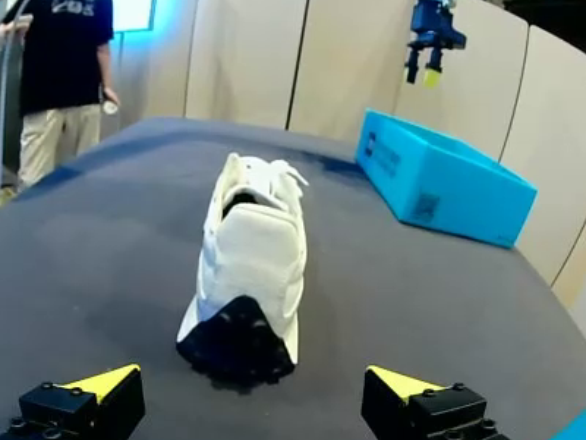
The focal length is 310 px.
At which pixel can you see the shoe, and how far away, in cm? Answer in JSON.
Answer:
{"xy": [248, 253], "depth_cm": 16.5}

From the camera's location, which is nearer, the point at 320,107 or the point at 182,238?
the point at 182,238

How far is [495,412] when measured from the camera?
19.6cm

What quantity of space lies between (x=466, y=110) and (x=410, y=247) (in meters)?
1.772

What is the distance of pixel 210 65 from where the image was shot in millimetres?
1724

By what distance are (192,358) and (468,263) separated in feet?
1.401

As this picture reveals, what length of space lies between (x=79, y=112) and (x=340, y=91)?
1.384 m

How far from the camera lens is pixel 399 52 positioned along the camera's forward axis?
168.3cm

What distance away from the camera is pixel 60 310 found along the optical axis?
0.203 meters

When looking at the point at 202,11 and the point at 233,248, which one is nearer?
the point at 233,248

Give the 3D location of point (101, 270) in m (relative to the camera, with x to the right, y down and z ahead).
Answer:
(-0.189, 0.046, 0.261)

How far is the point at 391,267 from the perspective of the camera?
1.225 ft

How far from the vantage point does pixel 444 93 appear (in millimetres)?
1714

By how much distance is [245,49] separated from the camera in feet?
5.292

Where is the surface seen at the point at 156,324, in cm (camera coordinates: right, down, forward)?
(-11.0, 8.3, 22.1)

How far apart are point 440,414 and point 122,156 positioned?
651mm

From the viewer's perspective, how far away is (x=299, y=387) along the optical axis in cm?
20.0

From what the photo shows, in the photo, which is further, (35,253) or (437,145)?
(437,145)
